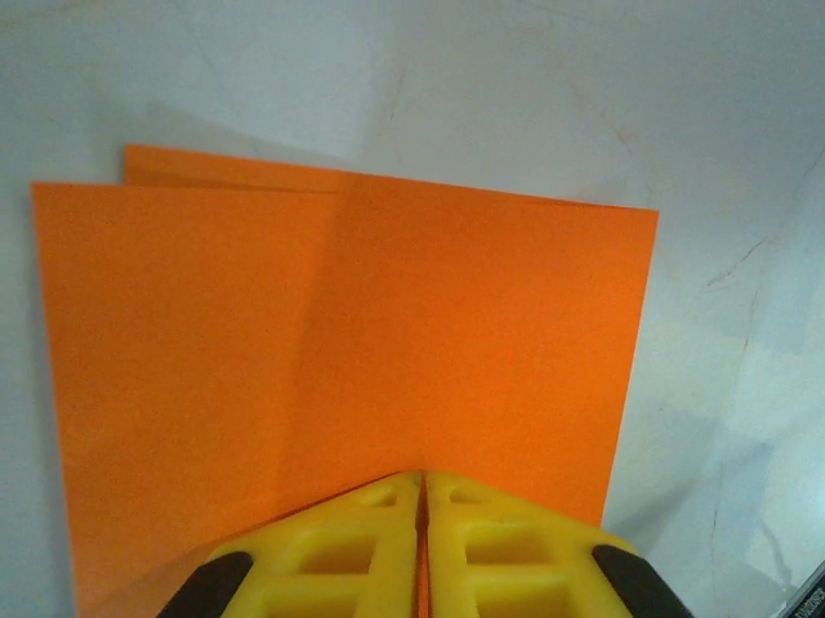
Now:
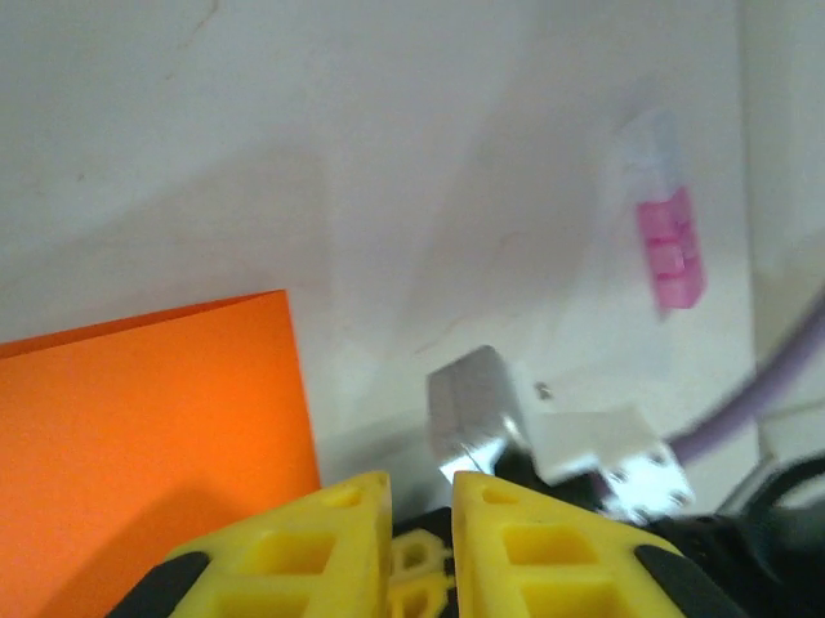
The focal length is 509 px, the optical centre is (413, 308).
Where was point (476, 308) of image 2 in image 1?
[778, 231]
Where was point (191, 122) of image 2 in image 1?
out of view
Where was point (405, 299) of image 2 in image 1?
[721, 197]
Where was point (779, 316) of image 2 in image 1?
out of view
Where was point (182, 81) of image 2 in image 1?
out of view
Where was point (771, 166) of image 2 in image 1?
out of view
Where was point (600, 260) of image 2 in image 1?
out of view
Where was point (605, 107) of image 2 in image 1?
out of view
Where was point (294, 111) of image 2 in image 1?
out of view
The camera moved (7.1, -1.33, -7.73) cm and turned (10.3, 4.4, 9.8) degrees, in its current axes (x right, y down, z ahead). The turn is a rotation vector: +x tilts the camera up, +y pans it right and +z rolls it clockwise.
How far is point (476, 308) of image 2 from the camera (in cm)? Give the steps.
Same point in image 1: (778, 231)
Lens distortion: small
Without the rotation = (778, 231) rotated by (-10.3, -4.4, -9.8) degrees = (706, 271)
Parallax in x = 706 - 476 = 230 px
Pixels from centre = 706 - 413 = 293 px
Depth = (focal length * move right - pixels from centre * move ahead) / parallax = (509 * 7.1 - 293 * (-7.73)) / 230 = (3613.9 - (-2264.89)) / 230 = 5878.79 / 230 = 25.6 cm
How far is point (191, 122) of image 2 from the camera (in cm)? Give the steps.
Same point in image 1: out of view, so can't triangulate
Depth by eye ≈ 16.3 cm
